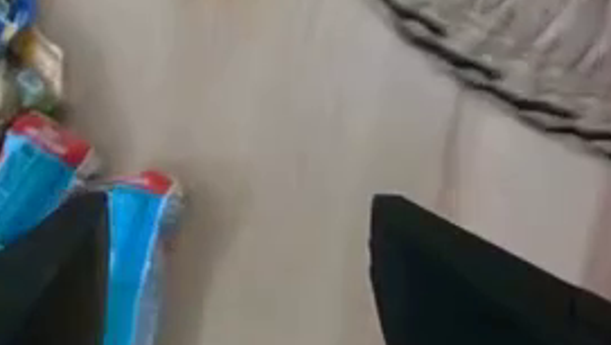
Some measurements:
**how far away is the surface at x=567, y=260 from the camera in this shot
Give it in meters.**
roughly 0.295 m

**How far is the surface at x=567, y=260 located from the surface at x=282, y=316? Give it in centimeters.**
roughly 10.7 cm

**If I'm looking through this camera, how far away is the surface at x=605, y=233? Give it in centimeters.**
roughly 29.4 cm

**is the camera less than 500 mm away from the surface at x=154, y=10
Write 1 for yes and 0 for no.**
1

